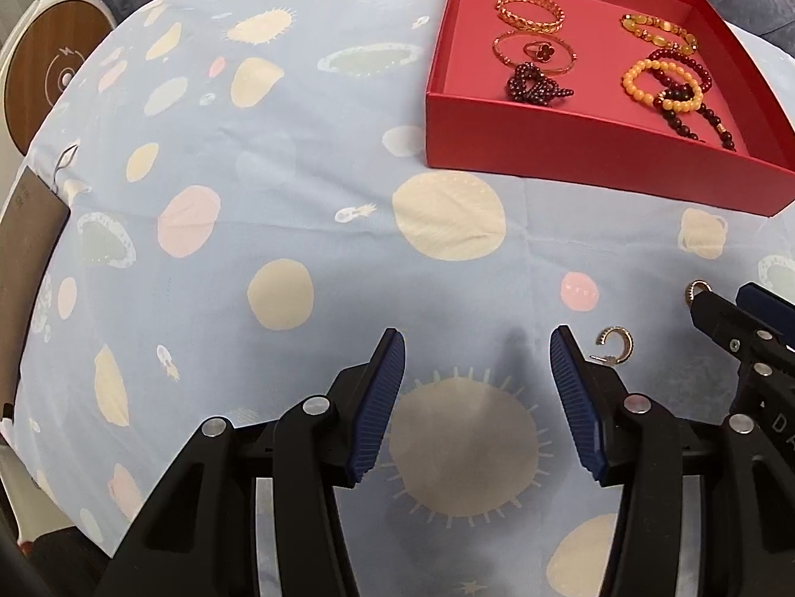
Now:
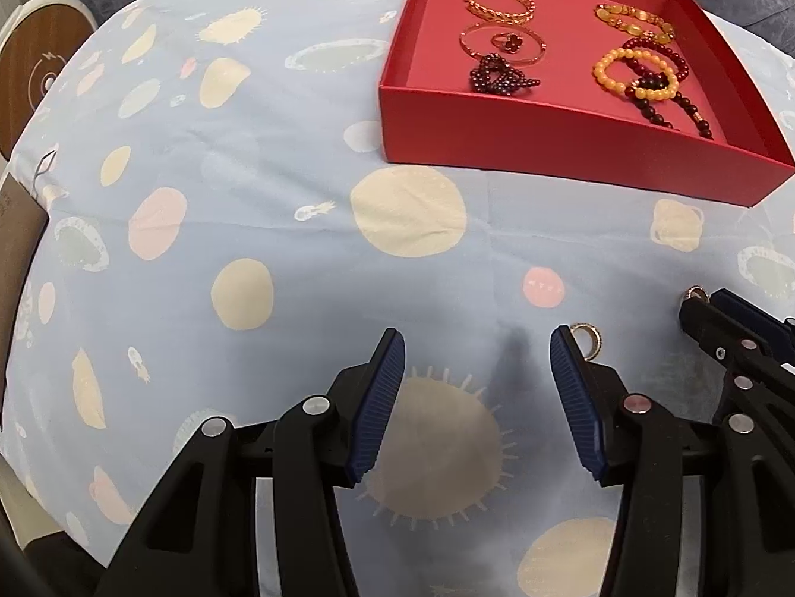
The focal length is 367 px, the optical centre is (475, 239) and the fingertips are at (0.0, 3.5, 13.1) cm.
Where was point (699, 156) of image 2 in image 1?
[722, 166]
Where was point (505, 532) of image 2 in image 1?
[537, 529]
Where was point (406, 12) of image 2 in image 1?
[445, 19]
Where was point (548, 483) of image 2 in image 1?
[580, 480]
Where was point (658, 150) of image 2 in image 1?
[684, 161]
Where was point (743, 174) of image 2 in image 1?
[764, 185]
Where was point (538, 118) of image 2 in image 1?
[572, 128]
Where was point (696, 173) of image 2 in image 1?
[719, 183]
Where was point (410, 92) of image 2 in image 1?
[453, 99]
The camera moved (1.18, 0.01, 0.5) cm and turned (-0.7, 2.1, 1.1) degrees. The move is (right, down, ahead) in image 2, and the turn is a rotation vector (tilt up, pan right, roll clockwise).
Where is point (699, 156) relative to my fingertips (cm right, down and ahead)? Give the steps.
In image 1: (722, 166)
Lens distortion: too large to triangulate
Estimated depth: about 16.0 cm
Right of the camera: about 11.5 cm
Down from the camera: about -4.3 cm
Offset = (right, down, depth) - fingertips = (11.5, -4.3, 16.0) - (0.0, 3.5, 13.1) = (11.5, -7.8, 2.9) cm
Between the fingers? no
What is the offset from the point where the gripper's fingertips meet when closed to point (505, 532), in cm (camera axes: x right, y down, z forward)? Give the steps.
In image 1: (537, 529)
Lens distortion: too large to triangulate
Estimated depth: about 11.4 cm
Right of the camera: about 1.2 cm
Down from the camera: about 12.0 cm
Offset = (right, down, depth) - fingertips = (1.2, 12.0, 11.4) - (0.0, 3.5, 13.1) = (1.2, 8.5, -1.7) cm
Between the fingers? no
